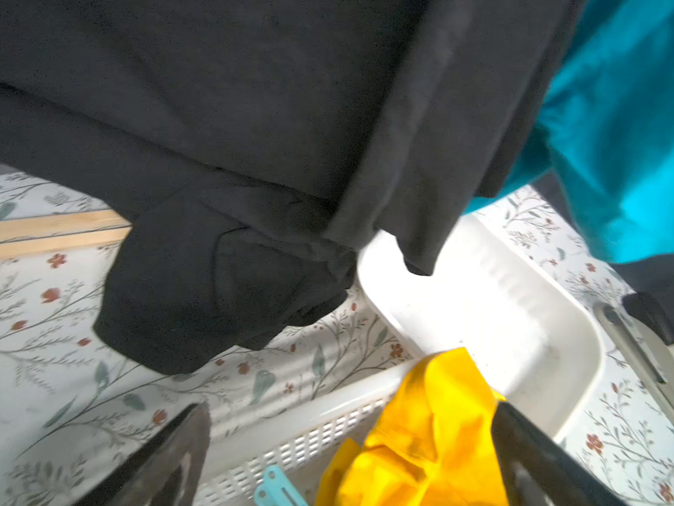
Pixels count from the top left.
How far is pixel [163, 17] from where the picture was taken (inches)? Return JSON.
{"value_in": 6.0}
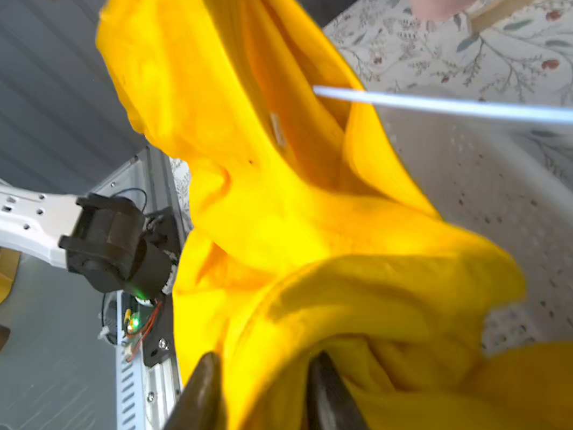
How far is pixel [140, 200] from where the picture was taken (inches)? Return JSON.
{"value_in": 24.6}
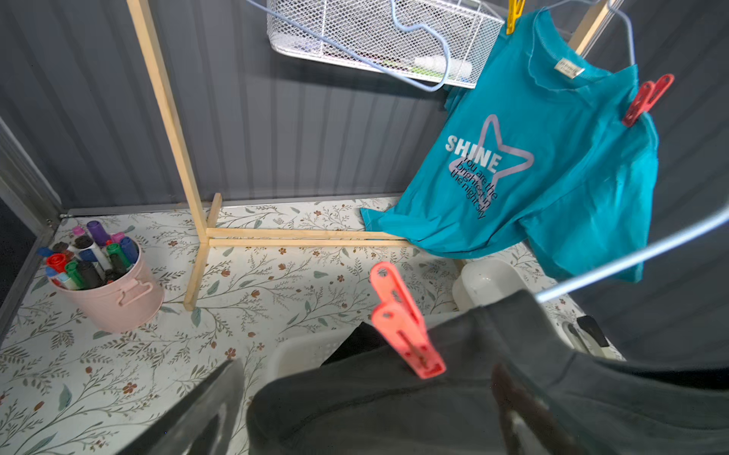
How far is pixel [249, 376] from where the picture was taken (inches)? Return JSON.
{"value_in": 15.7}
